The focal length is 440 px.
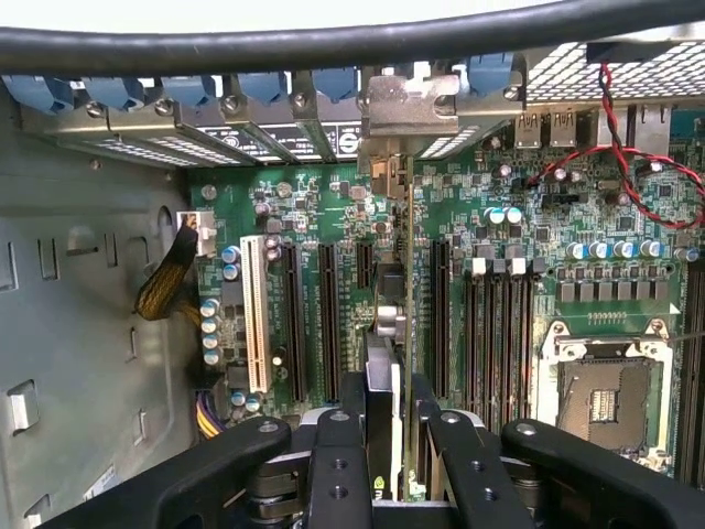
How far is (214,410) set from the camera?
0.740 feet

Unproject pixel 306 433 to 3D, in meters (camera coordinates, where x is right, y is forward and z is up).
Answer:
(-0.011, 0.108, -0.041)

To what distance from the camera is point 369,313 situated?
24.6 centimetres

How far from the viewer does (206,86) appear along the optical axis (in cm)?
11.7

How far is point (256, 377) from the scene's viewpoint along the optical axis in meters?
0.238

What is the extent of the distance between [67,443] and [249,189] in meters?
0.145

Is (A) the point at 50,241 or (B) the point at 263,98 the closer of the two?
(B) the point at 263,98

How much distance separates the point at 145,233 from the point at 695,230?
29.0 cm

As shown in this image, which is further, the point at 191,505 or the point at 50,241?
the point at 50,241

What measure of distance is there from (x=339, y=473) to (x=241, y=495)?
0.027m

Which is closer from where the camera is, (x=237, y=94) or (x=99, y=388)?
(x=237, y=94)

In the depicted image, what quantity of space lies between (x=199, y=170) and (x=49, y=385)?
0.445ft

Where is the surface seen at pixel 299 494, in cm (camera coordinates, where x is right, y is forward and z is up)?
(-1.2, 9.8, -5.1)

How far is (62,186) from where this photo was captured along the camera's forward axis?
0.482ft

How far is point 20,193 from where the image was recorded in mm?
129

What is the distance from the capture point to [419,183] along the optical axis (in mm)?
237

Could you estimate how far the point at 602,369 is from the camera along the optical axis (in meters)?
0.245

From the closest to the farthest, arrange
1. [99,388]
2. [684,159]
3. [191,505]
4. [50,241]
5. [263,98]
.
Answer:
[191,505] → [263,98] → [50,241] → [99,388] → [684,159]

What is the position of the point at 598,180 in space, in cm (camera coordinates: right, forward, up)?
(13.5, 23.4, 4.9)

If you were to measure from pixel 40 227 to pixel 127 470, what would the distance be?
0.365 ft

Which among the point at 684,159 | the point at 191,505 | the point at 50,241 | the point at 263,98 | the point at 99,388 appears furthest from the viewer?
the point at 684,159

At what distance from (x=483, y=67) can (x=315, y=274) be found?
154 mm

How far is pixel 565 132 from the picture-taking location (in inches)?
8.48
